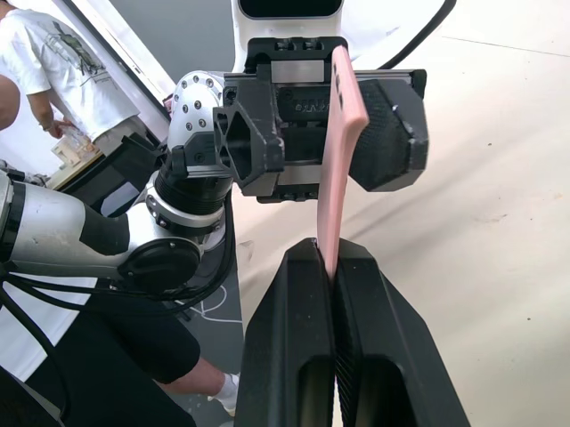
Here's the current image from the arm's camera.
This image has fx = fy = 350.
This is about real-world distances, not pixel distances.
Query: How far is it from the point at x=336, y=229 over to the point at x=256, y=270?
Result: Around 299 mm
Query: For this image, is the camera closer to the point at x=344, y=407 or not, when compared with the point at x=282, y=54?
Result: Yes
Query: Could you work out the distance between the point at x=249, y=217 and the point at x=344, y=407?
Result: Around 385 mm
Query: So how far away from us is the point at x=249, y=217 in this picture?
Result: Around 446 mm
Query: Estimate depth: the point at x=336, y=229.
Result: Around 75 mm
